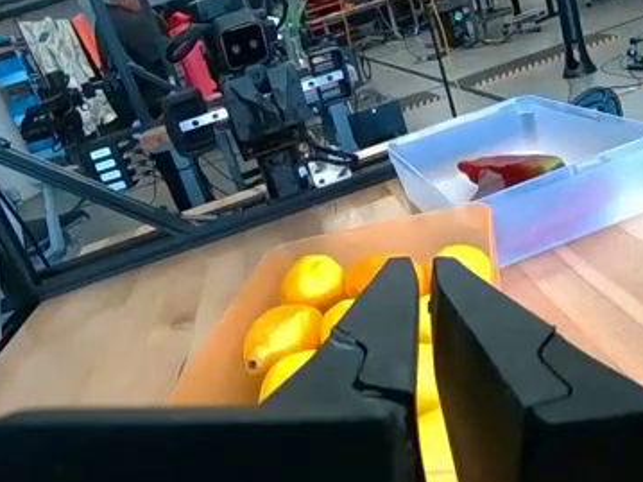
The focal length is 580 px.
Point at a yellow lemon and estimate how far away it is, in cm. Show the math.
Position in the image: (282, 335)
Endpoints: (243, 352), (319, 315)
Size in the image = sqrt((319 - 243)^2 + (352 - 315)^2) = 85 px
True size ≈ 5.4 cm
Depth = focal length * true size / size in the image = 580 * 5.4 / 85 = 36.8 cm
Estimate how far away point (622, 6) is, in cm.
472.7
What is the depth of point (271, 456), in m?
0.036
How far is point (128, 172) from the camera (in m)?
2.013
